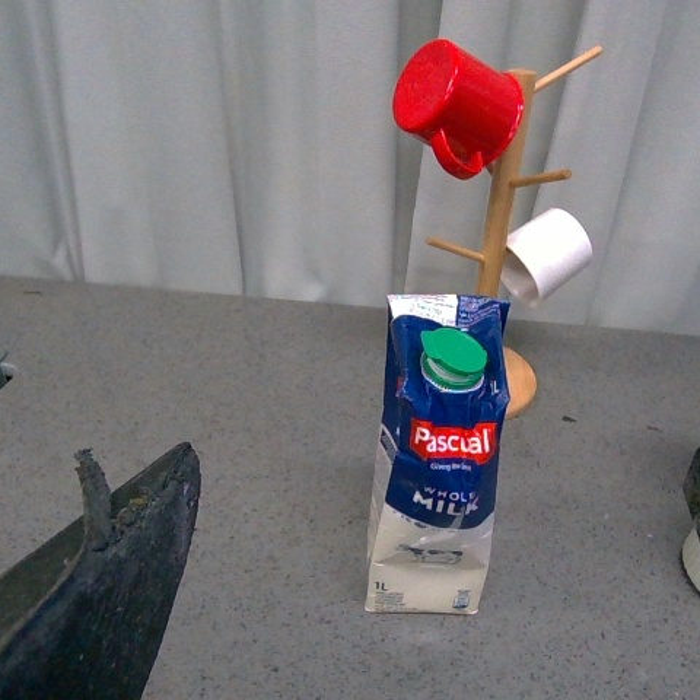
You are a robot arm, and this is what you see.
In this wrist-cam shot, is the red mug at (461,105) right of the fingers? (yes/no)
Yes.
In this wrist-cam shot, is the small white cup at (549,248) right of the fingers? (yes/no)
Yes.
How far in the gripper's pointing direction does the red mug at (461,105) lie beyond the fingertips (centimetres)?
The red mug at (461,105) is 34.9cm ahead.
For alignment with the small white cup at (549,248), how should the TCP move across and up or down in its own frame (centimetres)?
Shift 13.4cm right and 10.4cm down.
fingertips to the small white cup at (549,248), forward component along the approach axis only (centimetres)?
The small white cup at (549,248) is 41.0cm ahead.
